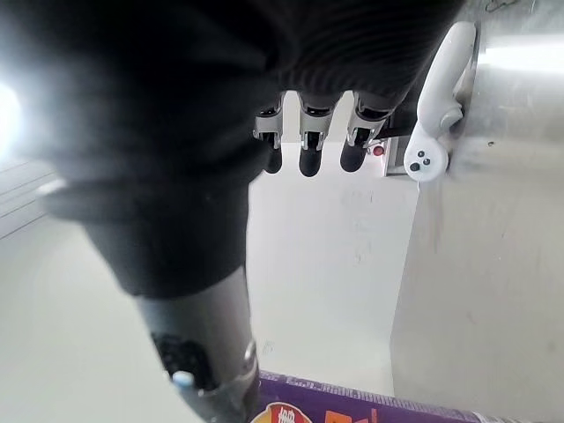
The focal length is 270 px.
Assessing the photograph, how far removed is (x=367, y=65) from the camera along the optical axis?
7.0cm

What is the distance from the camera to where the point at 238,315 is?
0.072 metres

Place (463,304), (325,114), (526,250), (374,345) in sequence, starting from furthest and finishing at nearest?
(374,345)
(463,304)
(526,250)
(325,114)

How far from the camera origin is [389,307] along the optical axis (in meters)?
0.774

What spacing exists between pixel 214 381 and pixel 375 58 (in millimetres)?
96

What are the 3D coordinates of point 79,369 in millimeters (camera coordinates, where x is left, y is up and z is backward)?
(535, -405, -731)

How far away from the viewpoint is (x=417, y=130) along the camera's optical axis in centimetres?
43.0

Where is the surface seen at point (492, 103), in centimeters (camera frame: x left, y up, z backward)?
(-25.2, 13.8, -31.0)

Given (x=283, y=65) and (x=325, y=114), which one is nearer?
(x=283, y=65)

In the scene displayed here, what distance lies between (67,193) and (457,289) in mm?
432

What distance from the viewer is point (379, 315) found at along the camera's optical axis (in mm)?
762

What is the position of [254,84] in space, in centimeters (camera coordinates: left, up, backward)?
(0.4, 2.8, -5.4)

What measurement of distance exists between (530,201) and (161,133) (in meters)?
0.300

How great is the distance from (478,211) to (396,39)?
1.108 ft

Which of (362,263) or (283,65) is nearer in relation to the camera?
(283,65)

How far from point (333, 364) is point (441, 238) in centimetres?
42.8

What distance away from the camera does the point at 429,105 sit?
1.286 feet

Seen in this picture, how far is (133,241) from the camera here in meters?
0.057

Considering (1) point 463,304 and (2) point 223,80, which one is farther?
(1) point 463,304

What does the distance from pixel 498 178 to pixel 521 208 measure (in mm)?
59

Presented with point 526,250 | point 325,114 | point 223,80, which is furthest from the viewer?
point 526,250

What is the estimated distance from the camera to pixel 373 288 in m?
0.823

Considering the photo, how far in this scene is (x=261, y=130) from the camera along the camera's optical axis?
0.168 meters
